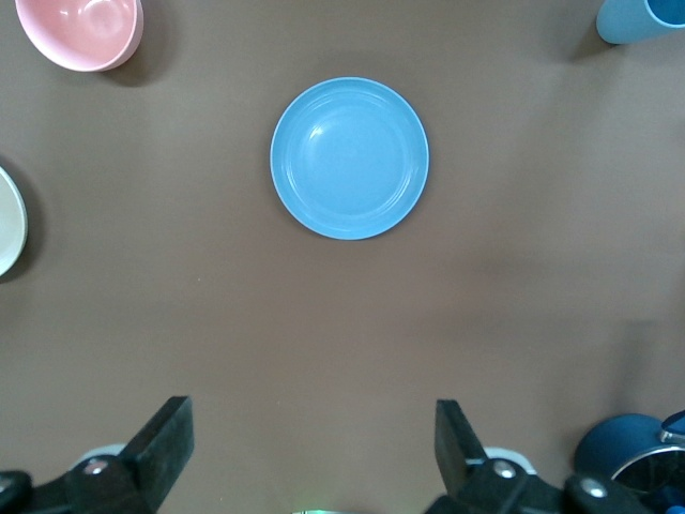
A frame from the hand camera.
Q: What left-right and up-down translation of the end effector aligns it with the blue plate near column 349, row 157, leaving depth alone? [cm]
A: Right by 2.0 cm; up by 14.6 cm
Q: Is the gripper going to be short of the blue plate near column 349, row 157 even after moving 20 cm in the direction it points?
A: Yes
